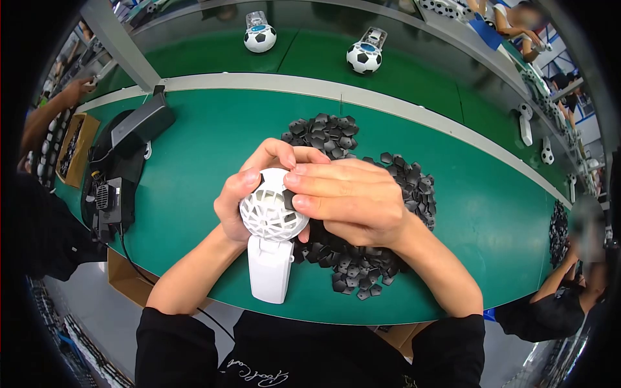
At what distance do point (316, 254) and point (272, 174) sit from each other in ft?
0.476

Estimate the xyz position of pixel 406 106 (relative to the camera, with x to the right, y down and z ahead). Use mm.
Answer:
(157, -172, 324)

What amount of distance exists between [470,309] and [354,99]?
0.383 meters

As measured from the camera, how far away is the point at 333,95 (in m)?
0.303

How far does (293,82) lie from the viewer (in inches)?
12.02

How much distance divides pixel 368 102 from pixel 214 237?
12.11 inches

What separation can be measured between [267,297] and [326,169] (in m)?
0.175

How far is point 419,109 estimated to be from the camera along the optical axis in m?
0.328

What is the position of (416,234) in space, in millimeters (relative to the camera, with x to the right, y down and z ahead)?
(103, 41, 200)

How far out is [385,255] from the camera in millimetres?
253

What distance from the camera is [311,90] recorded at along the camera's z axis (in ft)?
0.976

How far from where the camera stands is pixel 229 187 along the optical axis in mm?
137

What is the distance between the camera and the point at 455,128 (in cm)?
32.7

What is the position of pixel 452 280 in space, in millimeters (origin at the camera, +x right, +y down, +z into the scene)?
(164, 105, 197)

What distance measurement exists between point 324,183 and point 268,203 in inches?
1.73

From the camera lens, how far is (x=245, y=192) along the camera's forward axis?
141 millimetres

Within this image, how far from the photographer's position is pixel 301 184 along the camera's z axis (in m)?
0.142

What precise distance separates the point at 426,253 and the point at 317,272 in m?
0.146
